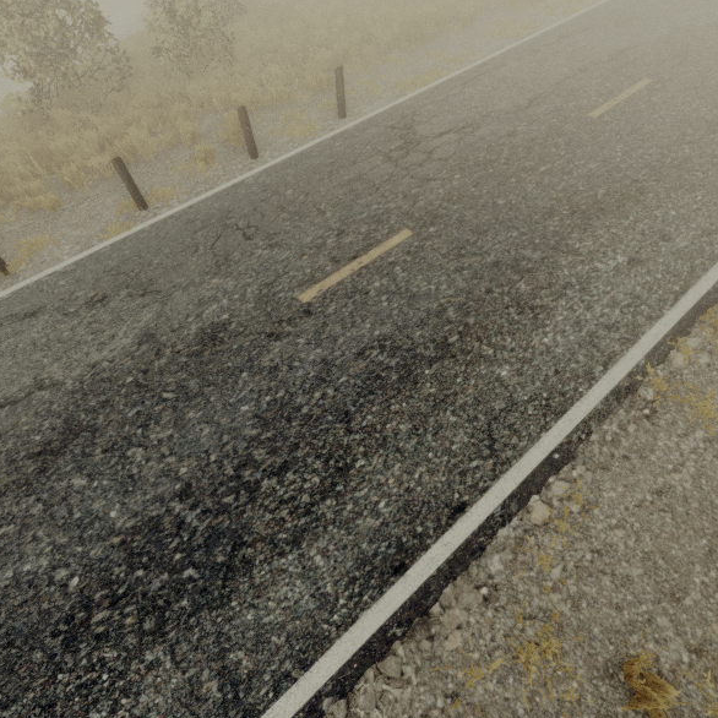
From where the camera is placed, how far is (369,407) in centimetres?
481

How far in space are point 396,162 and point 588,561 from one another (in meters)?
7.12

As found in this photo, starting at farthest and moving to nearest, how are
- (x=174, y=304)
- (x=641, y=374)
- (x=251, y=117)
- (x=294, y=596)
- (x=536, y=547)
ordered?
(x=251, y=117) > (x=174, y=304) > (x=641, y=374) > (x=536, y=547) > (x=294, y=596)

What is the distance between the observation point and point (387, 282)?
5.90 meters

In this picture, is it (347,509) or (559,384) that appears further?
(559,384)

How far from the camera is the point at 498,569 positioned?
401 cm

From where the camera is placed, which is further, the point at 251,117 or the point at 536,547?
the point at 251,117

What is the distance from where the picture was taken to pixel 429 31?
1124 cm

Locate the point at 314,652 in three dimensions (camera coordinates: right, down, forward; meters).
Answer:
(-0.42, 2.67, 3.56)

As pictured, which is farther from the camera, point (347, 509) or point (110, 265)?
point (110, 265)

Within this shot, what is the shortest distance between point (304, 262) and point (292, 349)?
1686 mm

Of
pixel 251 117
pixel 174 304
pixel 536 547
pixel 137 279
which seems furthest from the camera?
pixel 251 117

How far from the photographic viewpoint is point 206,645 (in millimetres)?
3576

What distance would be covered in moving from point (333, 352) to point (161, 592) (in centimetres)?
322

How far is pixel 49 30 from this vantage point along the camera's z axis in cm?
882

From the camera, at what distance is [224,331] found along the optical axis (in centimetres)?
551

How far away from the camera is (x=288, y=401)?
487 centimetres

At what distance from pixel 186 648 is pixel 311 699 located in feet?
4.01

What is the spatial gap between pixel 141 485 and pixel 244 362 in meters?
1.88

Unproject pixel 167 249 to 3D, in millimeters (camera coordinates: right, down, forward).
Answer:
(-3316, -1890, 6641)

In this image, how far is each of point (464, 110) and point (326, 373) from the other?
7.25m

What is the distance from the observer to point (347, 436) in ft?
15.2

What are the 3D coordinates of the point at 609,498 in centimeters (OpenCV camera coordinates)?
(273, 152, 438)
